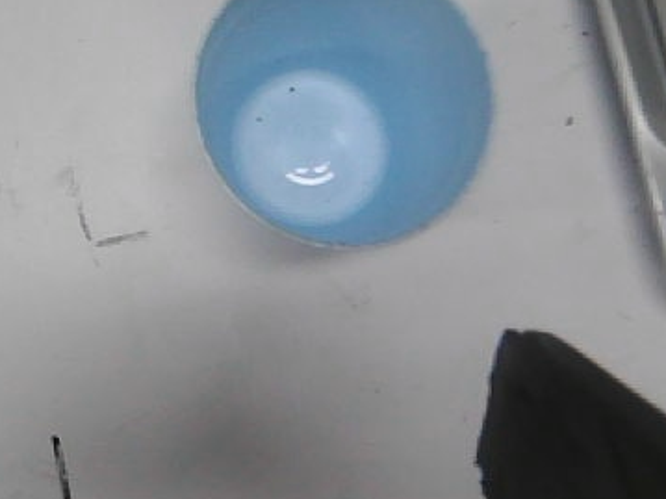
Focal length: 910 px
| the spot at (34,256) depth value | 11.4in. |
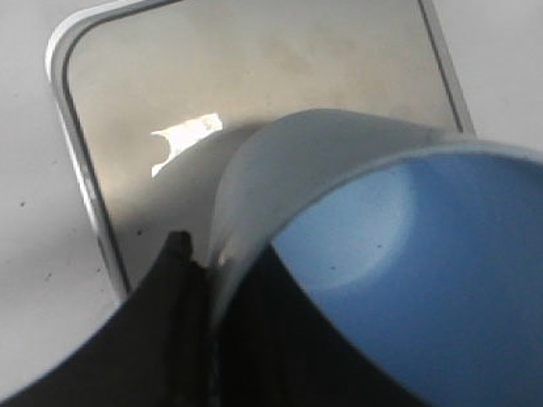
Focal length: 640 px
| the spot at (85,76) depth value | 8.3in. |
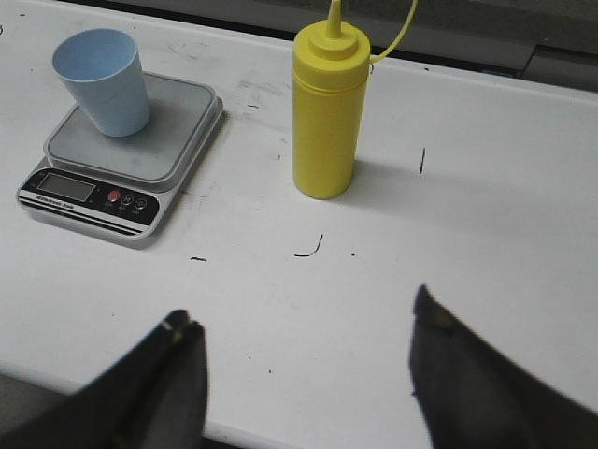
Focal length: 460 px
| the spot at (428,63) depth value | 23.7in. |
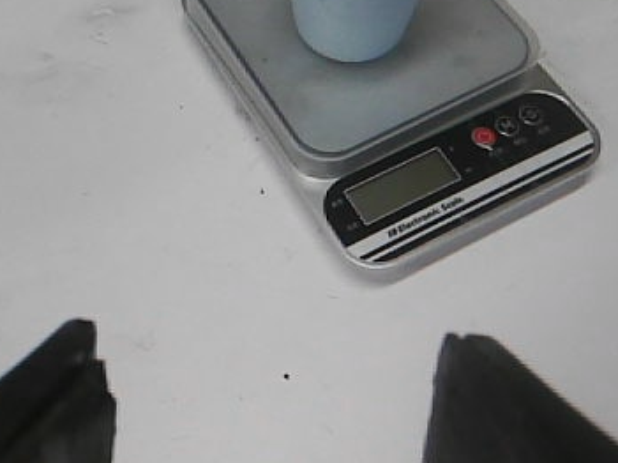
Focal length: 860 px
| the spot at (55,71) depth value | 18.2in. |
